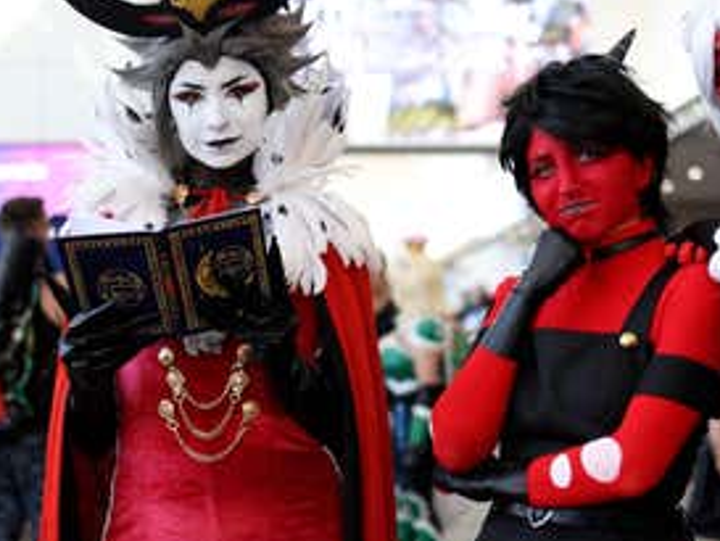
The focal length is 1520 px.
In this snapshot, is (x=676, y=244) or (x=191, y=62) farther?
(x=191, y=62)

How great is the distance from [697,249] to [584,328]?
7.2 inches

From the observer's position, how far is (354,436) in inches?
92.1

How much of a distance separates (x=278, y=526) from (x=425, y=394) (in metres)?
4.07

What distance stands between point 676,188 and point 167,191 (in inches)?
674

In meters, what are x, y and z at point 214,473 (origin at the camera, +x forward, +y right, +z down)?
(2.30, -0.22, 0.31)

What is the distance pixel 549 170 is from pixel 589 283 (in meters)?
0.16

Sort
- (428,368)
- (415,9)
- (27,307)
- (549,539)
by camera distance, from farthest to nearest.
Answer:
(415,9) > (428,368) > (27,307) > (549,539)

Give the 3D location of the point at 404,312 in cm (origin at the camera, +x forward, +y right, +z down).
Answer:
(923, 27, 26)

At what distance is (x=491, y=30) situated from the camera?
19.4 metres

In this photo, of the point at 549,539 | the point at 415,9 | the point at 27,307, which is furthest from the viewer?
the point at 415,9

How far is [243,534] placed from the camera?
2275 mm

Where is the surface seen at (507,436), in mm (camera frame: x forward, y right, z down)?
(2068, 202, 227)

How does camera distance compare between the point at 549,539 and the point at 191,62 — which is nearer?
the point at 549,539

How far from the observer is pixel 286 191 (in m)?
2.45

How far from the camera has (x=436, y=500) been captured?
20.9 ft

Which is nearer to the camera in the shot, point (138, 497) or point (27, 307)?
point (138, 497)

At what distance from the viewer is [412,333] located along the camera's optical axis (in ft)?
21.4

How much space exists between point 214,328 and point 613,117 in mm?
673

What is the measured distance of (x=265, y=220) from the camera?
7.88 ft

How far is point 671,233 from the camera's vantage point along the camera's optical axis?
2129mm

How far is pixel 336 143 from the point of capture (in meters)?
2.56

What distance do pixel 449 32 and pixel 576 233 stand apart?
57.9 ft
